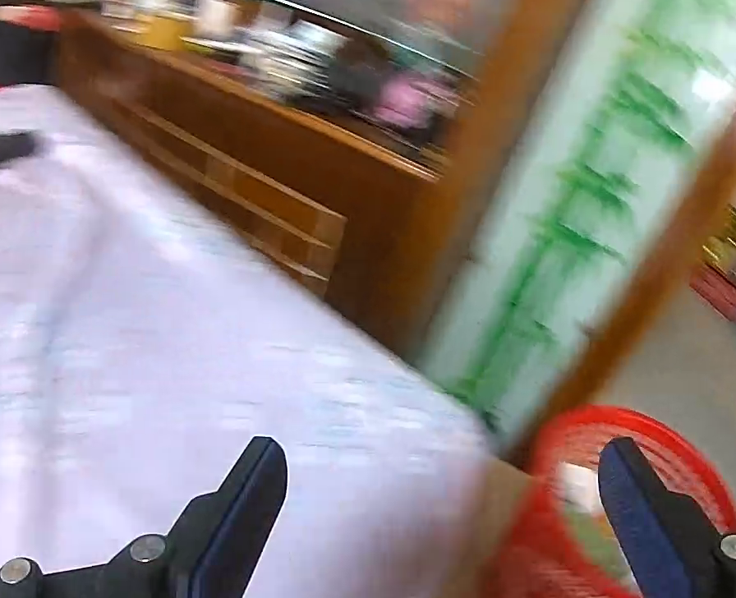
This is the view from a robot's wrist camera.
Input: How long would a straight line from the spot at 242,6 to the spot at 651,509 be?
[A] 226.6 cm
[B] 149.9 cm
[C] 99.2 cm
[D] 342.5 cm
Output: C
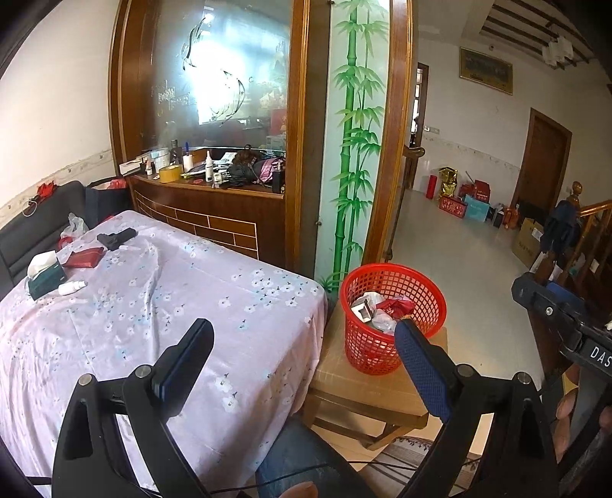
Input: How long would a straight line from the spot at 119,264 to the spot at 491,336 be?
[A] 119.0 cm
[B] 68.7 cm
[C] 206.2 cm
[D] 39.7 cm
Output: C
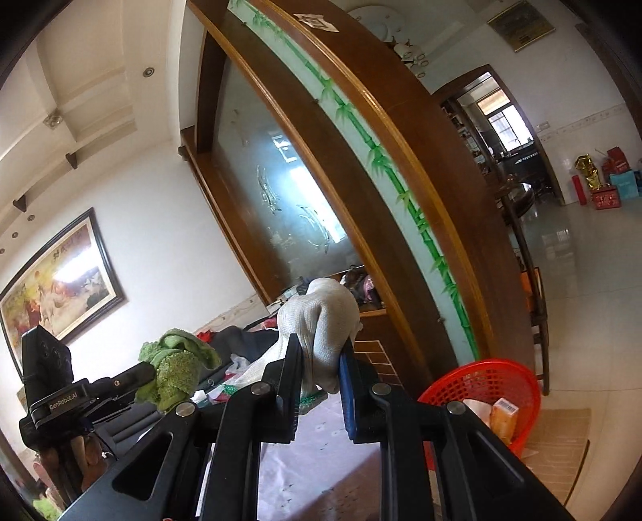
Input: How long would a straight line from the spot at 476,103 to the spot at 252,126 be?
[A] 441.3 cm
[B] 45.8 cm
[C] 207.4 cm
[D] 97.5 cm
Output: A
